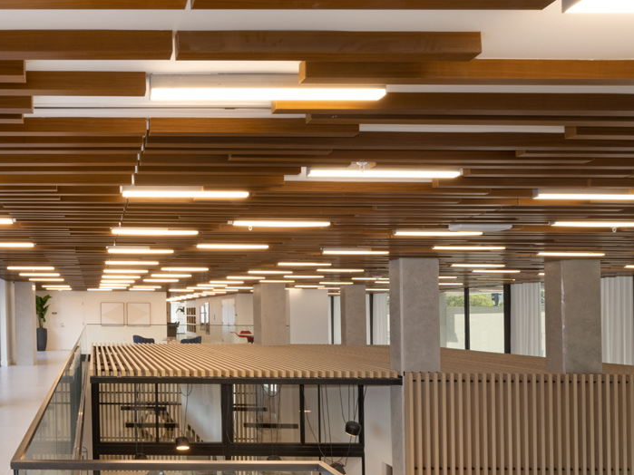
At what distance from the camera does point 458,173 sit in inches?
202

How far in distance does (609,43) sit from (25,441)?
3.57 m

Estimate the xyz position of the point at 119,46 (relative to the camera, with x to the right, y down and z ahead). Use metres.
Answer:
(-0.61, -0.59, 2.68)

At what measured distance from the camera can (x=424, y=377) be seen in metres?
11.6

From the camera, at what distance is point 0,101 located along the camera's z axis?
130 inches

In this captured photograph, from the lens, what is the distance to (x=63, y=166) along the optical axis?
470 cm

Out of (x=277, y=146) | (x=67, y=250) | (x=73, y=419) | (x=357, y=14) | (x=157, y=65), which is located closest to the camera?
(x=357, y=14)

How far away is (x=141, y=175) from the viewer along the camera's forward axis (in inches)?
201

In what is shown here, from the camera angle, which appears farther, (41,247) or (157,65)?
(41,247)

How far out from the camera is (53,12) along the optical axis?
8.02 ft

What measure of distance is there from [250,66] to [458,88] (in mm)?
893

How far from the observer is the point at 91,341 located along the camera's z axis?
952 inches

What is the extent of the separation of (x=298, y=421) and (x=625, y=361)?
721 cm

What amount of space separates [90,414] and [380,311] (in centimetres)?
1747

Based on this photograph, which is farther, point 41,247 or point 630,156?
point 41,247

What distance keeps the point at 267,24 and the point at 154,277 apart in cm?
1874

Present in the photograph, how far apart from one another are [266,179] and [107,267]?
36.0ft

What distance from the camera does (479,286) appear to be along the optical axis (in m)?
24.1

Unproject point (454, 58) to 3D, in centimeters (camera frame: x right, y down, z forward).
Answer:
(44, -57, 276)

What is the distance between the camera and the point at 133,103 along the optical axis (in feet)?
12.1

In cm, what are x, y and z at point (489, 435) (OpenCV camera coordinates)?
(228, 261, 1158)

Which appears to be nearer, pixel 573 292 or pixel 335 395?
pixel 573 292

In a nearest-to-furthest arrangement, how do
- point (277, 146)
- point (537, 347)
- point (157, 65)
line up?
point (157, 65), point (277, 146), point (537, 347)
